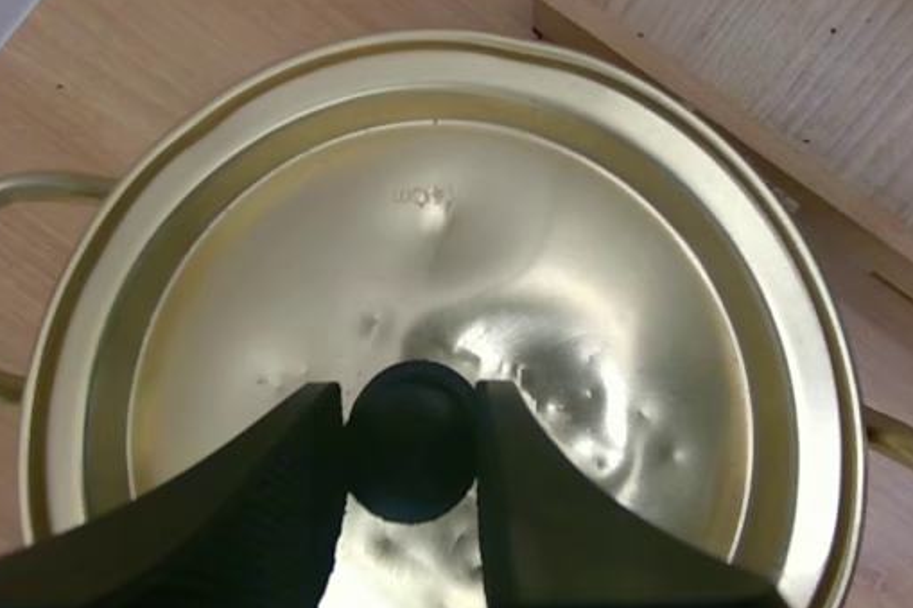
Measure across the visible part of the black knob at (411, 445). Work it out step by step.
Actual span ~ 2.9 cm
Endpoints: (411, 361), (411, 524)
Apparent span = 524 - 361 = 163 px
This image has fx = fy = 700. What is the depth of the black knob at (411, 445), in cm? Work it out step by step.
Depth = focal length * actual span / apparent span = 700 * 2.9 / 163 = 12.5 cm
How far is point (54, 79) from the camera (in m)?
0.237
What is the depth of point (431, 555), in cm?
13.9
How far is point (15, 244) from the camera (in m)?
0.232
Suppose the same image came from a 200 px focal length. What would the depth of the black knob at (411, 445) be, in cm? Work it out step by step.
Depth = focal length * actual span / apparent span = 200 * 2.9 / 163 = 3.6 cm
